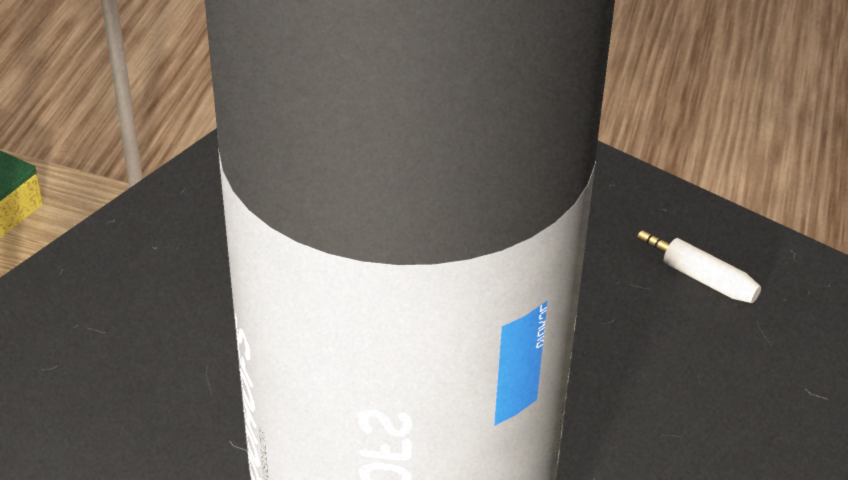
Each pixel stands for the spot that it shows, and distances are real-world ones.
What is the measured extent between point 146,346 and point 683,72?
74.8cm

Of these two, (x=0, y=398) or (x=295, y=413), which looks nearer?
(x=295, y=413)

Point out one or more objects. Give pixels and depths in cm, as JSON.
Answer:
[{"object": "plug", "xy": [706, 268], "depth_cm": 52.7}]

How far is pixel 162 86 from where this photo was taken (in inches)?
44.94

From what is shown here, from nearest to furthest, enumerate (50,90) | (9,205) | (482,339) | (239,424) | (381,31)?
(381,31) < (482,339) < (239,424) < (9,205) < (50,90)

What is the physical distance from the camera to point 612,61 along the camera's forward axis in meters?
1.178

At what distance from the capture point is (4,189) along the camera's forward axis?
0.982m

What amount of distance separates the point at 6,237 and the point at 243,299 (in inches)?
27.26

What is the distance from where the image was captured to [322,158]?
0.296 m

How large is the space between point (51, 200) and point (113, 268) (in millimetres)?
517

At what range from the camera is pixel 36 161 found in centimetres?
106.0

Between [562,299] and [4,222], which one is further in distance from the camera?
[4,222]

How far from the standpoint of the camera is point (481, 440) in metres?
0.356

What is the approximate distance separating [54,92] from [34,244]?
0.183m

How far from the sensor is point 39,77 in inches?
45.17

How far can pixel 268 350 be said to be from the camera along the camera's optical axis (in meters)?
0.349

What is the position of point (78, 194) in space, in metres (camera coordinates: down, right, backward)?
(-0.032, -0.243, -1.033)

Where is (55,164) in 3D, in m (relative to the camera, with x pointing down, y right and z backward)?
(-0.054, -0.266, -1.058)
